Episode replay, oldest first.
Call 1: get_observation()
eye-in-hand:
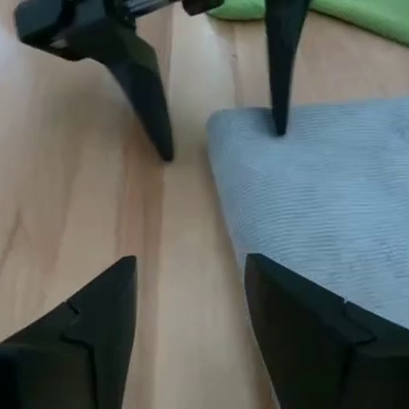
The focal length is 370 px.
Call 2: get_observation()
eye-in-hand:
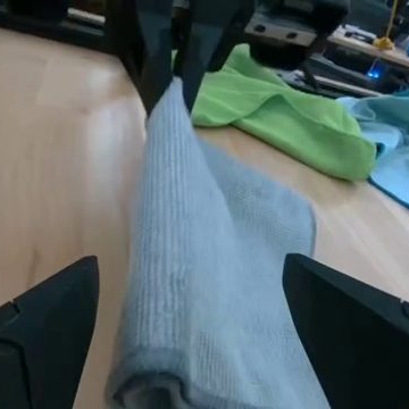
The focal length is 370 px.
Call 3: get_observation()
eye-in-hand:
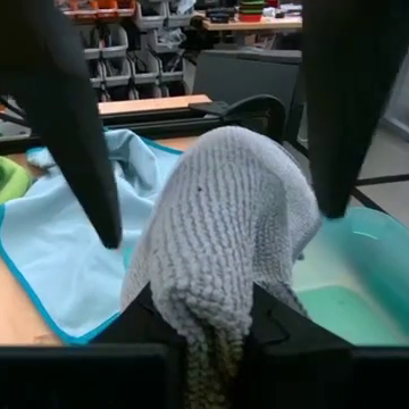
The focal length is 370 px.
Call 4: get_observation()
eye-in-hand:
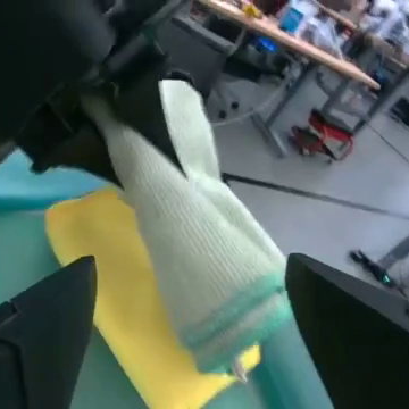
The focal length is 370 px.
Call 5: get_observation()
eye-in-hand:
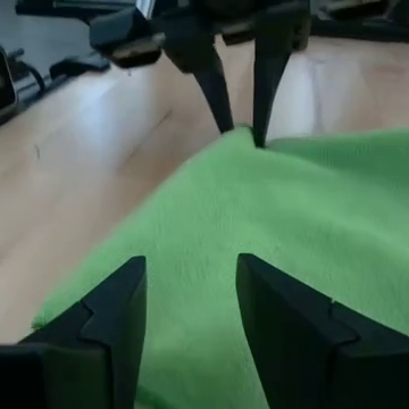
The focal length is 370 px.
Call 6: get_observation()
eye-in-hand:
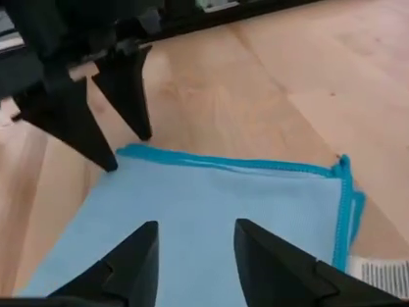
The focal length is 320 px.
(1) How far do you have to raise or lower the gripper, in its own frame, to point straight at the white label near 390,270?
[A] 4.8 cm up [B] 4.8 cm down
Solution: [B] 4.8 cm down
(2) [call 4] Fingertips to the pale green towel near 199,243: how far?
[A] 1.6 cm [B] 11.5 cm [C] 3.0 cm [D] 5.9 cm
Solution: [C] 3.0 cm
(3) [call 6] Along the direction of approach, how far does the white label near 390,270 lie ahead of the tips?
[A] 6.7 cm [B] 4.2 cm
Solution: [B] 4.2 cm
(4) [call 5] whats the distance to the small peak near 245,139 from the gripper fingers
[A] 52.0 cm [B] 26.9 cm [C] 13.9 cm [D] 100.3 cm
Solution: [C] 13.9 cm
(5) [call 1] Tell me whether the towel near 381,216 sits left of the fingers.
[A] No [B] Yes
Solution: [A] No
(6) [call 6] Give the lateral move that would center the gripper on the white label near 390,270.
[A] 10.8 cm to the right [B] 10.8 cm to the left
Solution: [A] 10.8 cm to the right
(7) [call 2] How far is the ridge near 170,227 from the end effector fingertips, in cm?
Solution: 1.4 cm
